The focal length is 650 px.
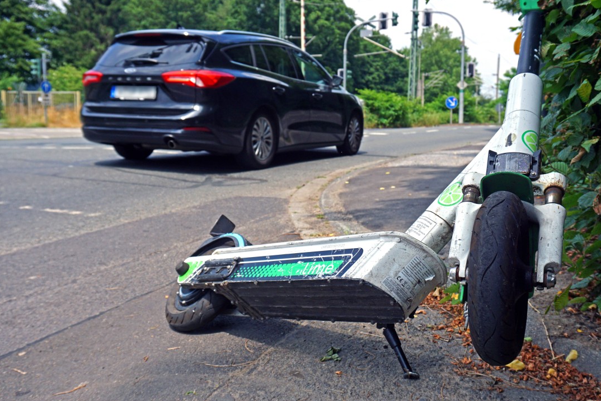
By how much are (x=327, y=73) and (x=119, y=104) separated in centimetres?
342

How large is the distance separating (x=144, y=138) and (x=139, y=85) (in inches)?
25.7

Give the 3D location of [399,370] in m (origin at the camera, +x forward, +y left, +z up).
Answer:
(2.42, -0.37, -0.63)

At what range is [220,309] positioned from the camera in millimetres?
2816

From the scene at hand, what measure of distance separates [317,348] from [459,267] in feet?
3.16

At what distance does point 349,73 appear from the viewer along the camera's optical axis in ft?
121

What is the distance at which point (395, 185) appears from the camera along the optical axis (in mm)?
6584

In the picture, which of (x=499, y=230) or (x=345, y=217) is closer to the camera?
(x=499, y=230)

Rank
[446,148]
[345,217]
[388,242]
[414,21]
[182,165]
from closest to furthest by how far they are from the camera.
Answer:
[388,242] < [345,217] < [182,165] < [446,148] < [414,21]

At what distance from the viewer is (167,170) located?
840 cm

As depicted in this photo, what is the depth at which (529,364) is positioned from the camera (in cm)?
244

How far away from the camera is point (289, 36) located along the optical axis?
41.6m

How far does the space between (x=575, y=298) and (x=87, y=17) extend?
80.6 meters

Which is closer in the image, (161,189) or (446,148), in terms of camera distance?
(161,189)

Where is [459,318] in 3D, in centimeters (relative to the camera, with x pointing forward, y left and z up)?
(289, -71, -52)

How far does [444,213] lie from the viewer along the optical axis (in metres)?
2.22

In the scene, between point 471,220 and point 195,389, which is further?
point 195,389

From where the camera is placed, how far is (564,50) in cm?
266

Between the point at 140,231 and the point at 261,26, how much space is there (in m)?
54.8

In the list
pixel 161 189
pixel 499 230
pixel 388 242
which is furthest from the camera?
pixel 161 189

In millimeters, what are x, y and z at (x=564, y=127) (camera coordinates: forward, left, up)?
(2927, -1203, 332)

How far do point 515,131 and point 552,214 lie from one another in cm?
43

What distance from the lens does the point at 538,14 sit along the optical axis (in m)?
2.77
